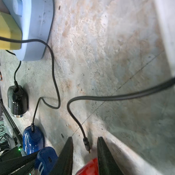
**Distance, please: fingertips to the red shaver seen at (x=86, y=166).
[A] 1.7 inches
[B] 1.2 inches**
B

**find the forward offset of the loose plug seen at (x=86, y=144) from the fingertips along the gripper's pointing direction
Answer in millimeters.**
17 millimeters

